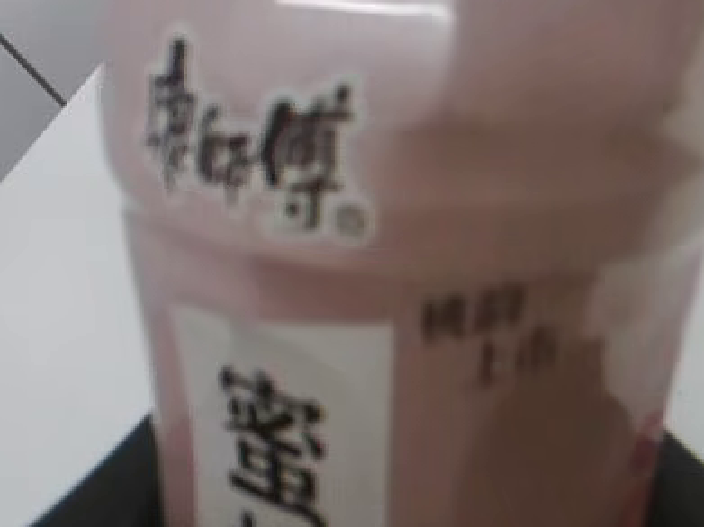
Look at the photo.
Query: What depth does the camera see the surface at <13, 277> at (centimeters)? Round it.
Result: Looks like 33 cm.
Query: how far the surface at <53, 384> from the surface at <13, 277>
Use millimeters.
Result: Close to 64 mm.
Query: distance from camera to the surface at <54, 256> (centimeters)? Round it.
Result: 32 cm.
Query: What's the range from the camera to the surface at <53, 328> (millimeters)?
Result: 300 mm from the camera.
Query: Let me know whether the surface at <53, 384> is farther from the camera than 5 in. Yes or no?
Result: Yes.
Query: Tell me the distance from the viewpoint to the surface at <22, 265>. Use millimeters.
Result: It's roughly 331 mm from the lens.
